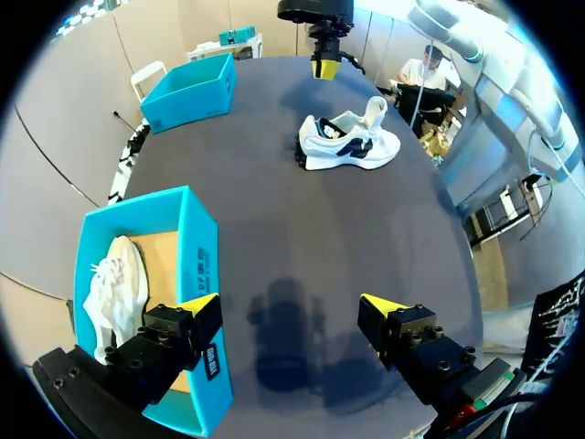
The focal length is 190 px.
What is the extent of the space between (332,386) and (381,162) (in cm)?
51.5

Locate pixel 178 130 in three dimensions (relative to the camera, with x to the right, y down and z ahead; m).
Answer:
(-0.384, -0.321, 0.524)

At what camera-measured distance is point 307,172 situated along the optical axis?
44.4 centimetres

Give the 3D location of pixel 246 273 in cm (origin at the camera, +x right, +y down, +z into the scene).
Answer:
(-8.3, 9.1, 34.7)

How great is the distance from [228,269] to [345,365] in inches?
11.43

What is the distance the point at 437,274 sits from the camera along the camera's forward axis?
0.344 meters

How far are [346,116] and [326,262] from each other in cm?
32.7

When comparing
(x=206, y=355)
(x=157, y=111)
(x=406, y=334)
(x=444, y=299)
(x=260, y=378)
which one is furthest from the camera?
(x=157, y=111)

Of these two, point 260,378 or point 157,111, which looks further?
point 157,111

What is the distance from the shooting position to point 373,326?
0.084 m

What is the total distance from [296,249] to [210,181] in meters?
0.261

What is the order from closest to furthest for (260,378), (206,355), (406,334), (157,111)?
(406,334) < (206,355) < (260,378) < (157,111)

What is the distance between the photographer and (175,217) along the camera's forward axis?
0.318 meters

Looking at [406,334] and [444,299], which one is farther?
[444,299]

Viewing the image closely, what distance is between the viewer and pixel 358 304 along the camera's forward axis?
0.326 metres

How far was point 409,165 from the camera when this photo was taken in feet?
1.544

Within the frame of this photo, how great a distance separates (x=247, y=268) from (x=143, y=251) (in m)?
0.258

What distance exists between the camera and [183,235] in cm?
22.7

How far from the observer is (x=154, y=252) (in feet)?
1.137

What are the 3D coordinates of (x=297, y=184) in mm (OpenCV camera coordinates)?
(15, -90, 430)

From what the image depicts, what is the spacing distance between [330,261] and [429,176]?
41.5 centimetres

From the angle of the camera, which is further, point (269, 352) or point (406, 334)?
point (269, 352)

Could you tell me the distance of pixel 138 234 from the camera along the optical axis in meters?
0.357
